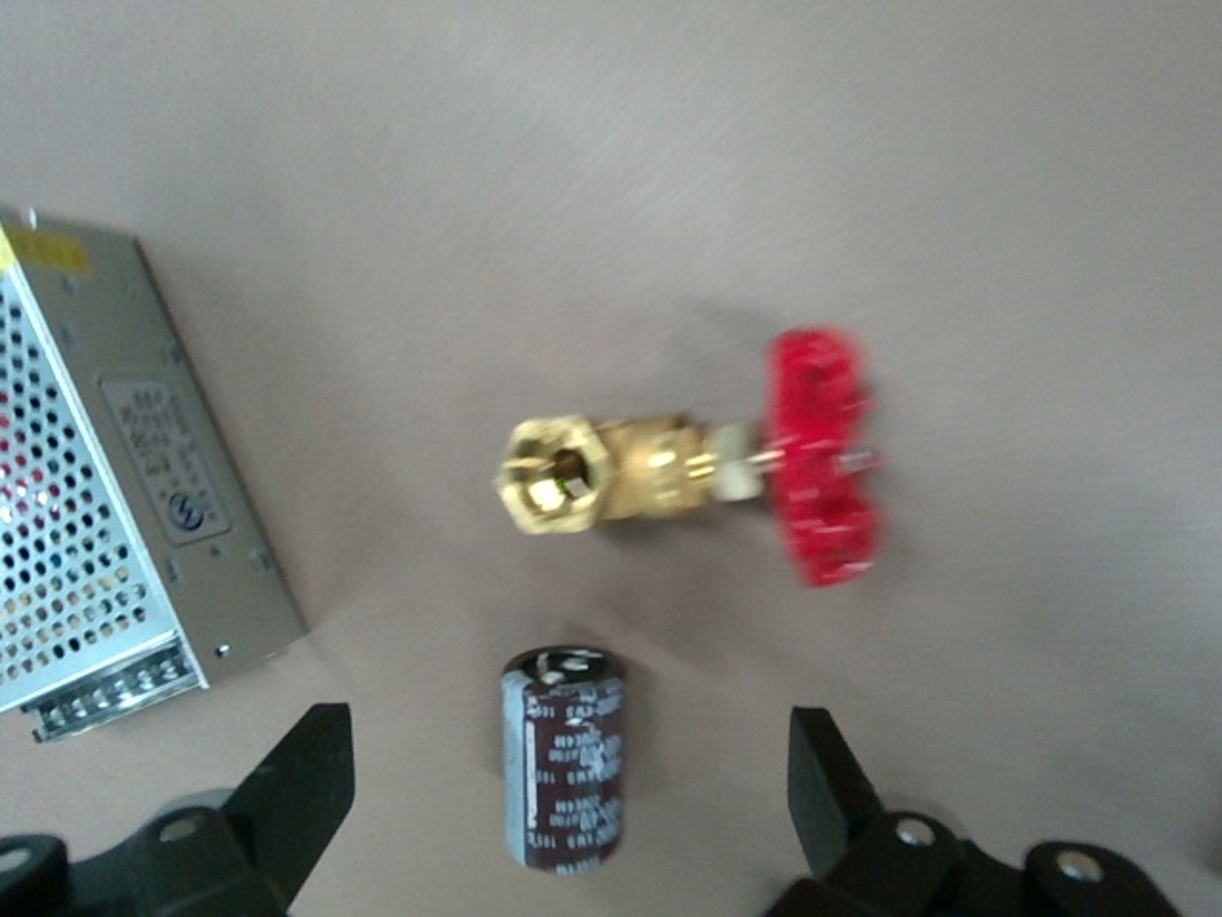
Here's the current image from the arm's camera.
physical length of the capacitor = 5 cm
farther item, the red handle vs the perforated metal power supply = the perforated metal power supply
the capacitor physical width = 3 cm
